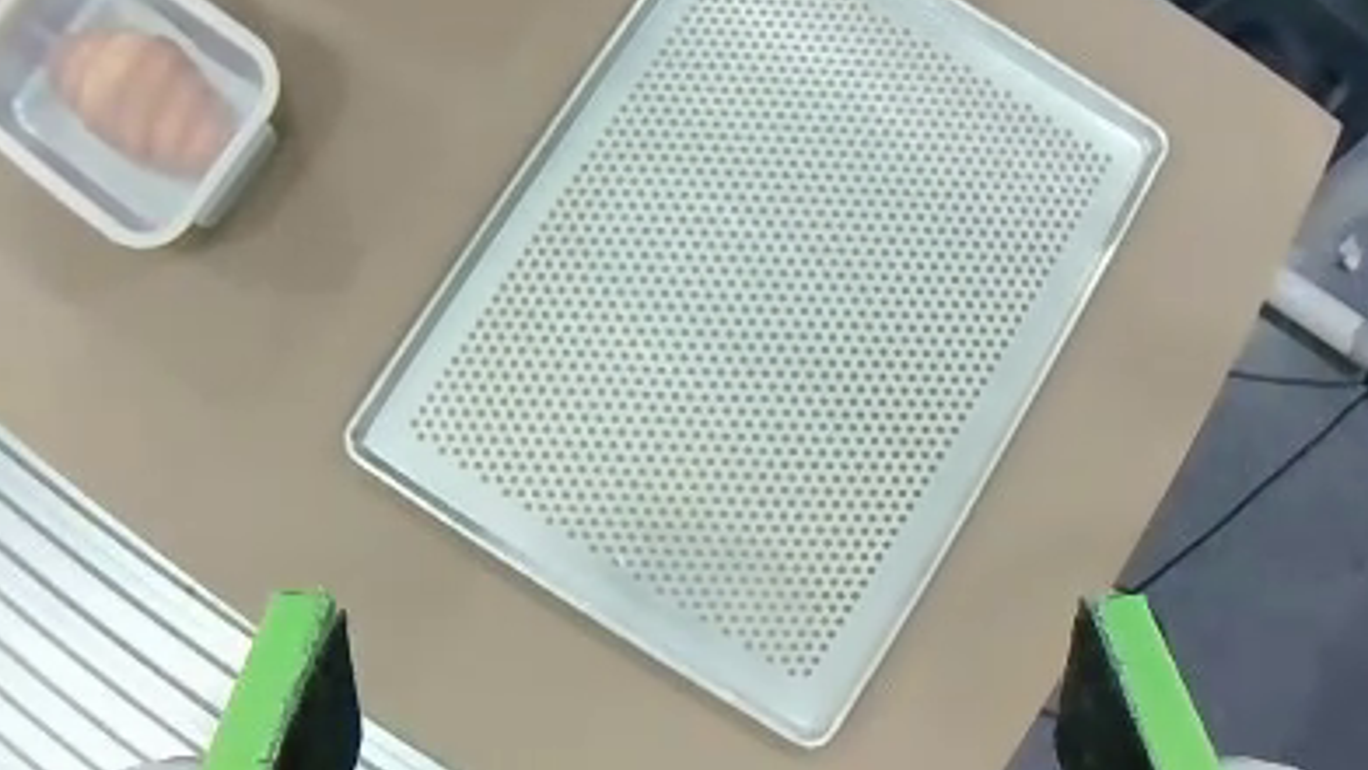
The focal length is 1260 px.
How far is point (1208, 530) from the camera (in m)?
1.551
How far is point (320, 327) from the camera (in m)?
0.683
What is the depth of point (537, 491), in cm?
67.0
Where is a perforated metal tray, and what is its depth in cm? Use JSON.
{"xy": [753, 299], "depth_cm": 69.3}
